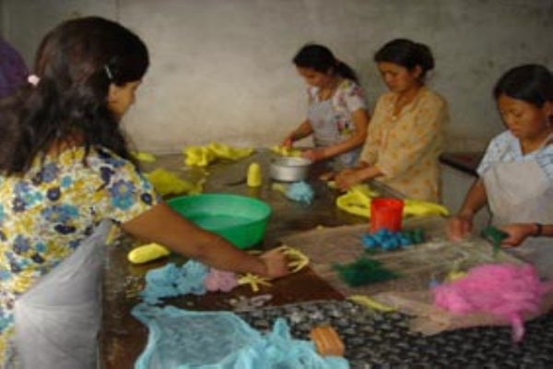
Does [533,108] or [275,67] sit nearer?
[533,108]

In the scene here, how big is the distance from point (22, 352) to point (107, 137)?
724 millimetres

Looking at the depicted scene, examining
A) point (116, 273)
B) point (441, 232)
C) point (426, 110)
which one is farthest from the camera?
point (426, 110)

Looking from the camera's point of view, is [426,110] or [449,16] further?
[449,16]

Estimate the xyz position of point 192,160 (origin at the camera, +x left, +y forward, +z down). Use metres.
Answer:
(0.45, 3.34, -0.12)

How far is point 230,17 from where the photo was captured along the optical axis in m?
4.43

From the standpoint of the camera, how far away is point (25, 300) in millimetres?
1738

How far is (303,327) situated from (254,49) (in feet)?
10.8

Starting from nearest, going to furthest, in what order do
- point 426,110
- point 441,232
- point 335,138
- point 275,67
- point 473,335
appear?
1. point 473,335
2. point 441,232
3. point 426,110
4. point 335,138
5. point 275,67

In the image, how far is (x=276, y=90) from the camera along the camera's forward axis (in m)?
4.68

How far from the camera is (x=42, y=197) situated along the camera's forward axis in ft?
5.05

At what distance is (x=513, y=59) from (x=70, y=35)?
4257 millimetres

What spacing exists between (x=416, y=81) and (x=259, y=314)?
1.84 meters

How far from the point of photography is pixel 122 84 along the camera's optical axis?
1.54 m

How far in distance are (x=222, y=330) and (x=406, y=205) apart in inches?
48.3

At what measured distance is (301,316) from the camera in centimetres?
158

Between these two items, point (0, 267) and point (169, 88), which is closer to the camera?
point (0, 267)

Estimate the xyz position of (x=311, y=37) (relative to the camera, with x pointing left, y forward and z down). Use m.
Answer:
(-0.25, 4.58, -1.07)

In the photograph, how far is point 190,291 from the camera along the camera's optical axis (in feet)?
5.66

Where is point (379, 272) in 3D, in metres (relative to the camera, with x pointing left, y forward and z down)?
(-0.30, 1.84, 0.26)

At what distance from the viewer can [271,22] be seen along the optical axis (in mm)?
4496

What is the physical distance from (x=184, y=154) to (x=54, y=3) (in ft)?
4.73

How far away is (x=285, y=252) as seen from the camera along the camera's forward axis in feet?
6.62
